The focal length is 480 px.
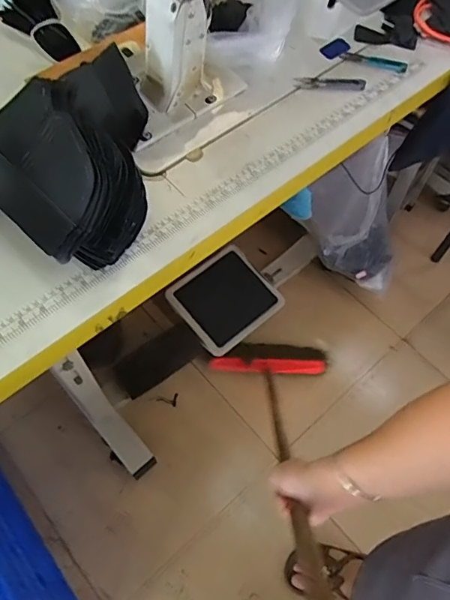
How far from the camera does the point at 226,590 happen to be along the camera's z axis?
1023 millimetres

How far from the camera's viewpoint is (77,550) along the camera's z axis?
1046 millimetres

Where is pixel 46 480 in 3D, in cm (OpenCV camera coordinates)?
(-40.3, 40.8, 108.1)

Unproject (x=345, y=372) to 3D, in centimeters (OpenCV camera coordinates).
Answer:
(31.5, 18.9, 124.8)

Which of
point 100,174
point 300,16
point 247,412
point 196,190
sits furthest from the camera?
point 247,412

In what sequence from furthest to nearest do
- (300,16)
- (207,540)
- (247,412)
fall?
(247,412)
(207,540)
(300,16)

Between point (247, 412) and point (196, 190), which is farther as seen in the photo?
point (247, 412)

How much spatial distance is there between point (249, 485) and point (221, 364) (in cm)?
28.8

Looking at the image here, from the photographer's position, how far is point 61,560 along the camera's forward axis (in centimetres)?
103.3

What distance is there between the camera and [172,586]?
40.59 inches

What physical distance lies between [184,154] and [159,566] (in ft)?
2.918

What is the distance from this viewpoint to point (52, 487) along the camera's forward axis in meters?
1.078

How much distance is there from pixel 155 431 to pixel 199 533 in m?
0.246

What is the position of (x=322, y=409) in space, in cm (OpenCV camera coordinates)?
(24.2, 27.0, 118.3)

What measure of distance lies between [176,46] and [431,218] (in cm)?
119.0

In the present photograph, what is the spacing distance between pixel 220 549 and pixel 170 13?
102.0 cm

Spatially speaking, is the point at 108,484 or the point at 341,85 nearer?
the point at 341,85

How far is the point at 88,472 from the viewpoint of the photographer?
109.6cm

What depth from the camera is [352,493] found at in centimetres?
45.0

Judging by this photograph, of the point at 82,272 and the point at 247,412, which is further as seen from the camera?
the point at 247,412

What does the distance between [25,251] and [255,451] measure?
774mm

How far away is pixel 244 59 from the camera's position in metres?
0.657

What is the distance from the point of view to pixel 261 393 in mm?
1209
